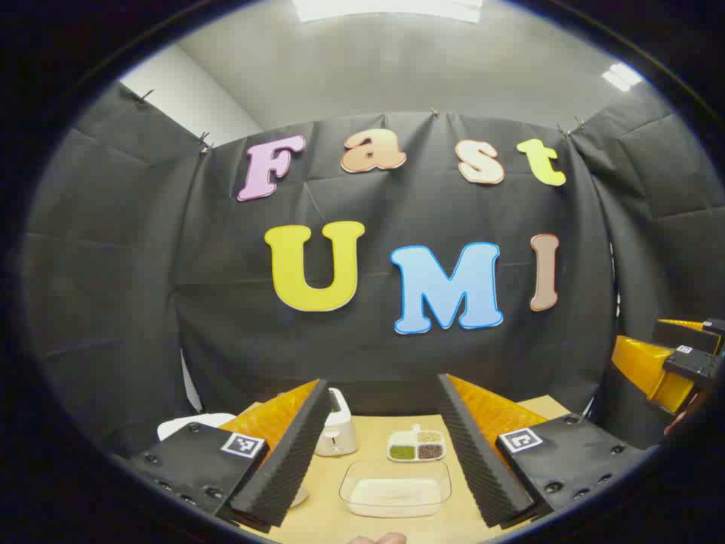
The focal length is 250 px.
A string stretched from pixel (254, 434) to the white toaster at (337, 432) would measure 58.9 cm.
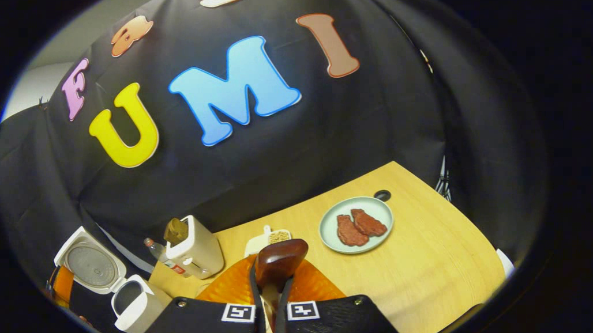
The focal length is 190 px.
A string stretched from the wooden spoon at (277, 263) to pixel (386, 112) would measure 68.5 cm.
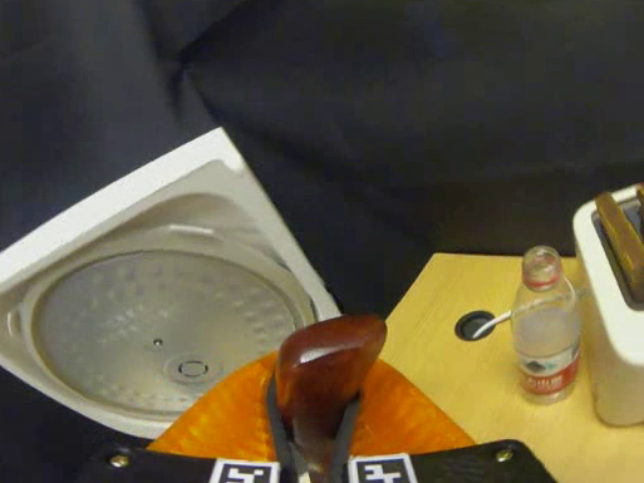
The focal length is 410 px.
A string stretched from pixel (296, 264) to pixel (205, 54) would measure 45.7 cm.
